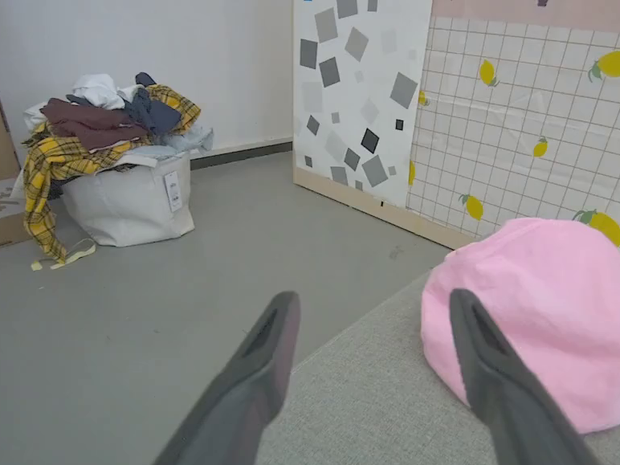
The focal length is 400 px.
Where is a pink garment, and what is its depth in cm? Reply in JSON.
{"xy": [580, 320], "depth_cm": 28.2}
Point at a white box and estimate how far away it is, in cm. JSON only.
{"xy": [126, 205], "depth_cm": 110.3}
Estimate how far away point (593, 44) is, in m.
0.818
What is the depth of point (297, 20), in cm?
127.6
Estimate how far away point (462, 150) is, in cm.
110.1
